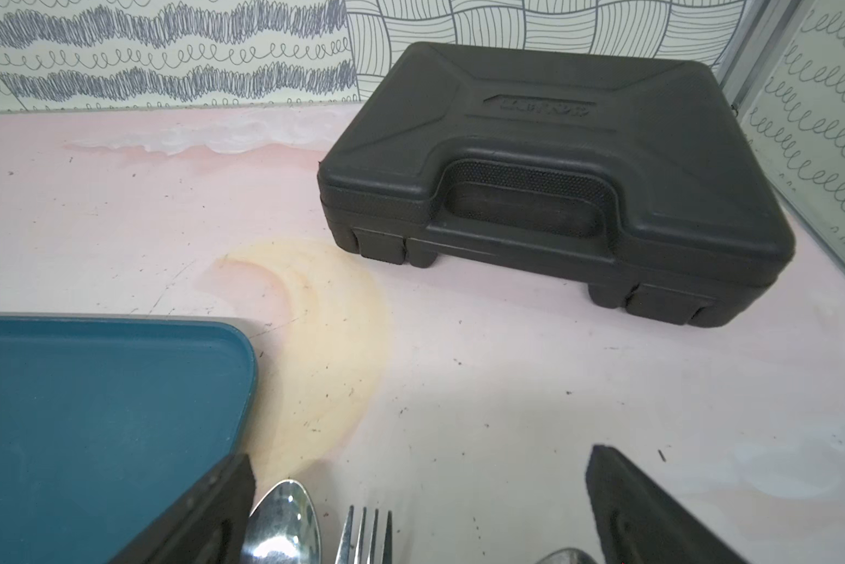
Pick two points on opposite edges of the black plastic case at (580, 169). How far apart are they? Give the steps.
Actual size ≈ 22.9 cm
Opposite edges: (352, 121), (782, 213)
Apparent size = √((782 - 352)² + (213 - 121)²) = 440 px
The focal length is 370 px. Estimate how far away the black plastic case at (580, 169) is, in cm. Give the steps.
Distance = focal length × actual size / apparent size = 370 × 22.9 / 440 = 19.3 cm
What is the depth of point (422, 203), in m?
0.195
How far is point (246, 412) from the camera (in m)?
0.173
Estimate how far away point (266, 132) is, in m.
0.360
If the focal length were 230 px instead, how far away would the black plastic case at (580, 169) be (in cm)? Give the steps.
Distance = focal length × actual size / apparent size = 230 × 22.9 / 440 = 12.0 cm
